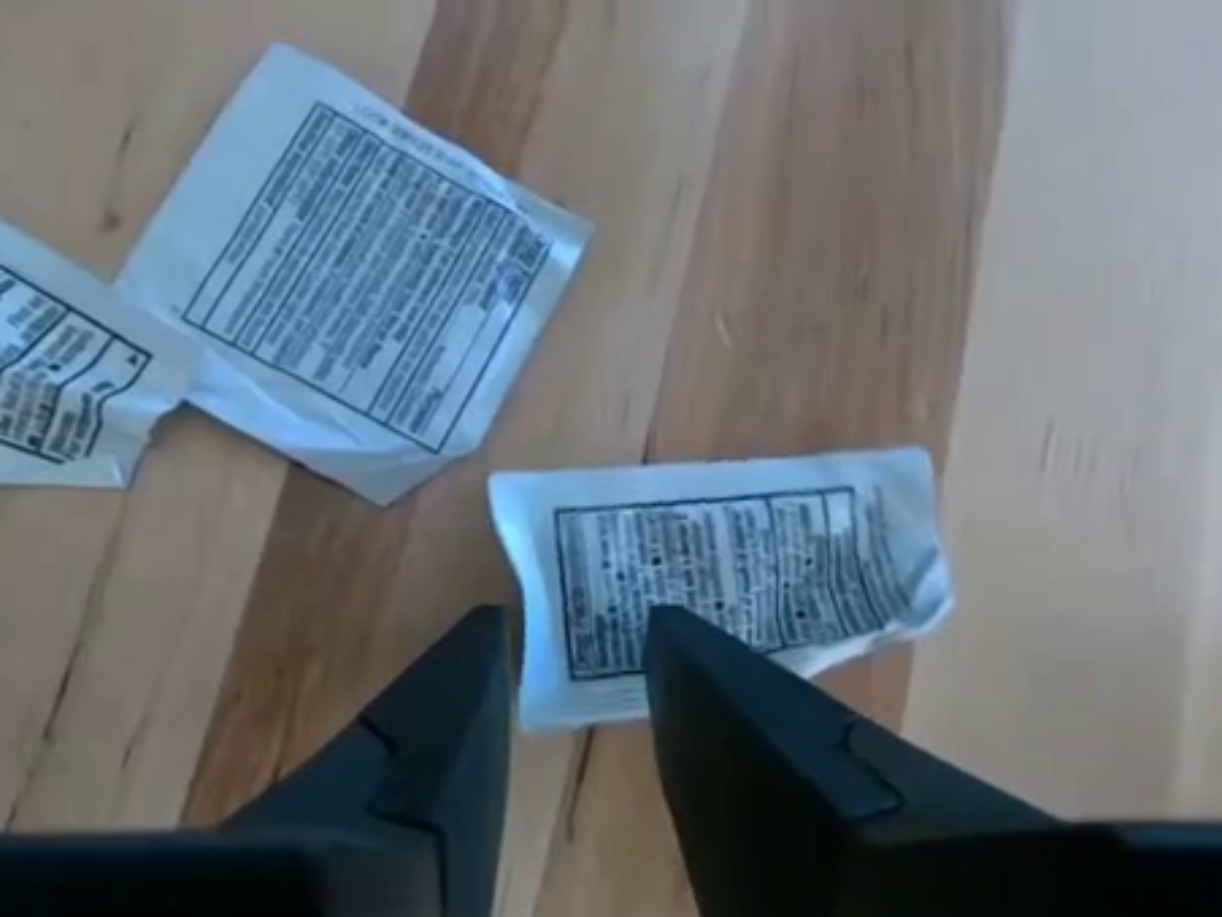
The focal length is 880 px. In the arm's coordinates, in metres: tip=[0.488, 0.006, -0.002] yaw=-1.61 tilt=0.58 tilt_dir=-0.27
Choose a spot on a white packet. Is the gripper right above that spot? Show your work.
White packet: at (739, 574)
Going straight down, the gripper lands at: (587, 636)
Offset right in the image ~ 0.021 m
Offset up in the image ~ 0.009 m
Image right, in the arm's axes = (cos(yaw), sin(yaw)) = (cos(-1.61), sin(-1.61)) = (-0.039, -0.999)
Image up, in the arm's axes = (-sin(yaw), cos(yaw)) = (0.999, -0.039)
Move = offset right * image right + offset up * image up = 0.021 * (-0.039, -0.999) + 0.009 * (0.999, -0.039) = (0.008, -0.021) m
New position = tip + move = (0.488, 0.006) + (0.008, -0.021) = (0.496, -0.015) m
Distance to move = sqrt(0.008**2 + (-0.021)**2) = 0.022 m
Lined up (within 0.02 m)? 0.022 >= 0.02, so no
